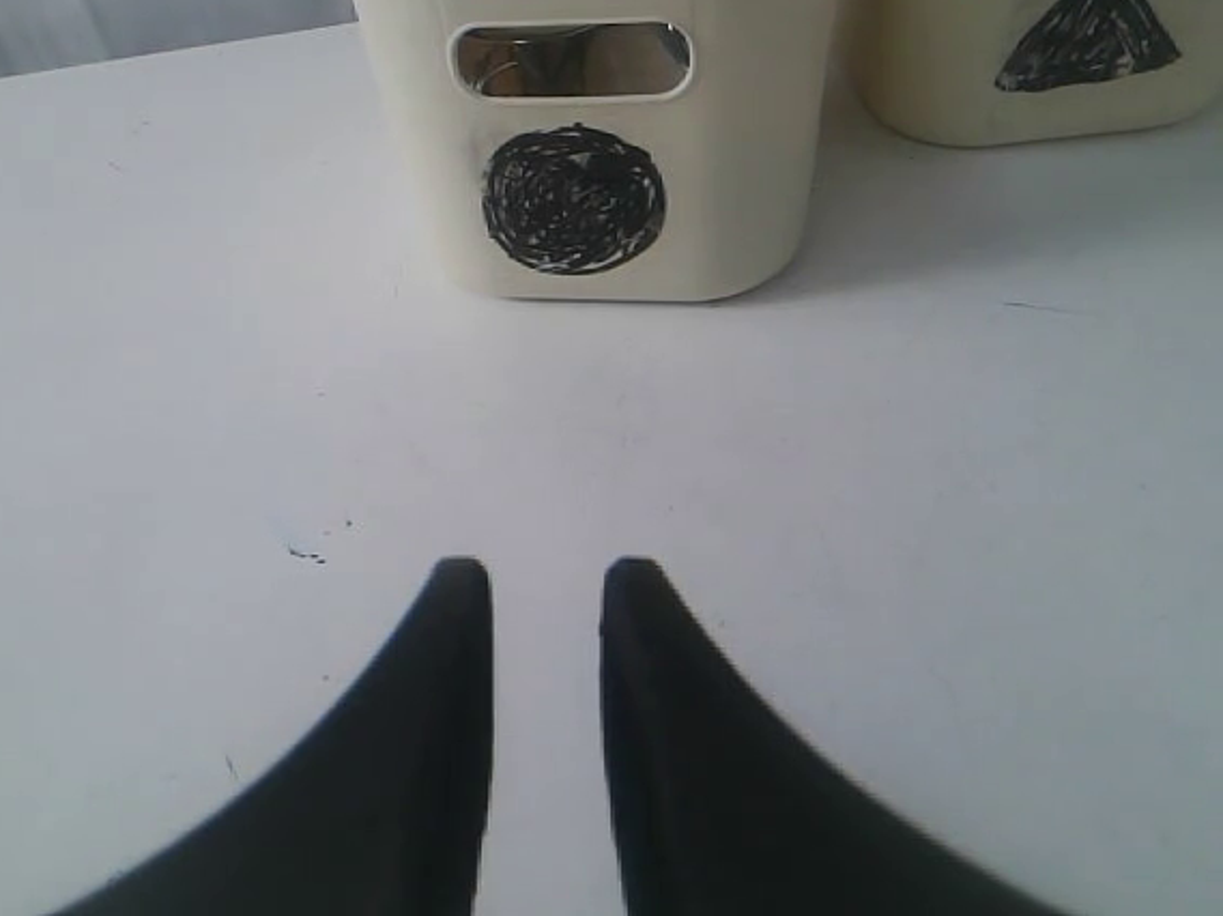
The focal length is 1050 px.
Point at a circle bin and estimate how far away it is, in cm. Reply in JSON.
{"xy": [579, 207], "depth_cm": 40.0}
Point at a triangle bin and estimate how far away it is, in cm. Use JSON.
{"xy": [1095, 35], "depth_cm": 45.8}
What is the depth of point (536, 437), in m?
0.386
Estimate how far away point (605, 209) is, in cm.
39.9
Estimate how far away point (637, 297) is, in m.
0.434
